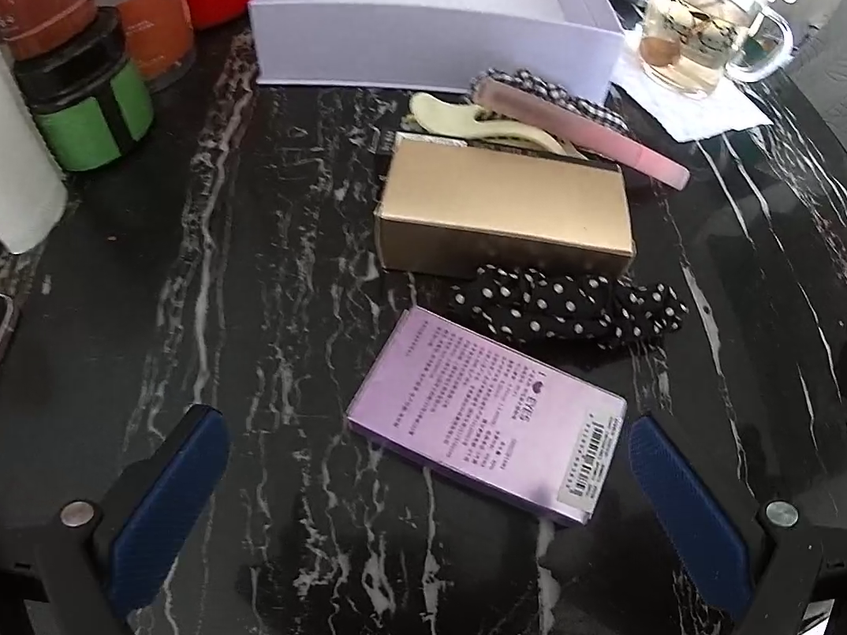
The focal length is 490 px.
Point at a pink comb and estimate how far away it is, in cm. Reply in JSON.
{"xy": [494, 96], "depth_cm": 20.3}
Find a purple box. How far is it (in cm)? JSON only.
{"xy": [445, 395], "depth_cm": 16.2}
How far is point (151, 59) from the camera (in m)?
0.260
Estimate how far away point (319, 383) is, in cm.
17.8
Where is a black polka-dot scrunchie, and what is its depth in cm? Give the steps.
Location: (515, 306)
Endpoints: (564, 340), (570, 276)
Size in the image = √((570 − 564)² + (340 − 276)²) = 64 px
Actual size ≈ 2.5 cm
Depth = focal length × actual size / size in the image = 490 × 2.5 / 64 = 19.1 cm
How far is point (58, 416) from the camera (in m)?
0.157
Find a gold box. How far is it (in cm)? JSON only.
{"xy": [458, 210], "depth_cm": 18.0}
